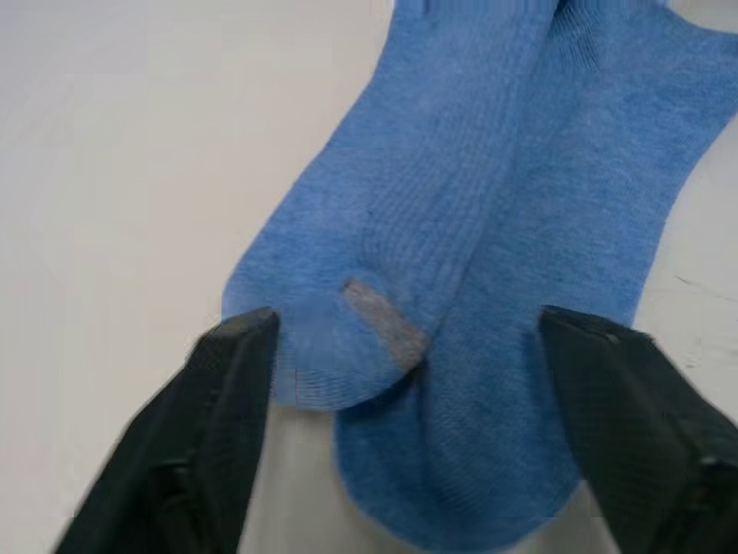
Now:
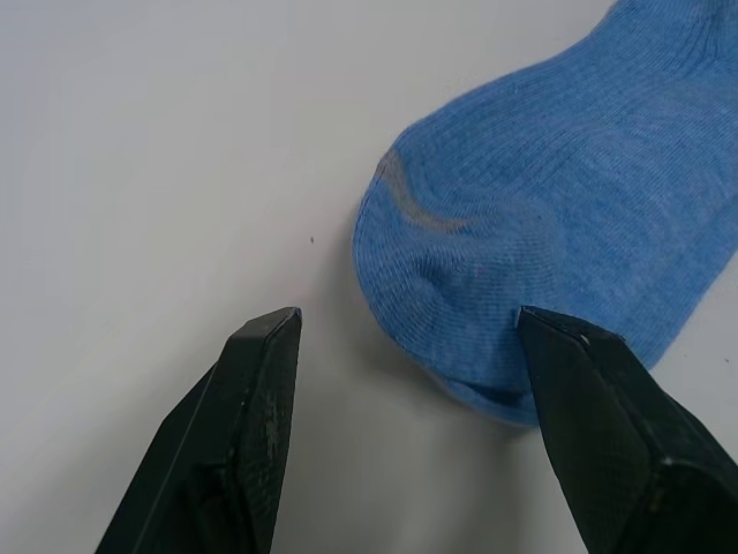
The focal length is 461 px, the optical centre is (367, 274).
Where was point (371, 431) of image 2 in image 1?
out of view
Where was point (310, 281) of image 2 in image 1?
hidden
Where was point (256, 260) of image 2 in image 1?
hidden
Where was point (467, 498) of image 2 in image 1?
out of view
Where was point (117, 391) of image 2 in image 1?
out of view
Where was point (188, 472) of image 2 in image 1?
on the gripper
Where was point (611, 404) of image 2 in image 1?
on the gripper
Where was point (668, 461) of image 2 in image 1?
on the gripper
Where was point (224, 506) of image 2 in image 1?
on the gripper
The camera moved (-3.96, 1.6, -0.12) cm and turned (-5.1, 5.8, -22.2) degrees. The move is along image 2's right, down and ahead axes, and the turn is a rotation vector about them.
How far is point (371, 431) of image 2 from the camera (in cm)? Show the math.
In image 1: out of view, so can't triangulate
Estimated depth ≈ 9.9 cm
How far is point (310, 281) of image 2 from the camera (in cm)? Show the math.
In image 1: hidden, so can't triangulate
Estimated depth ≈ 11.6 cm
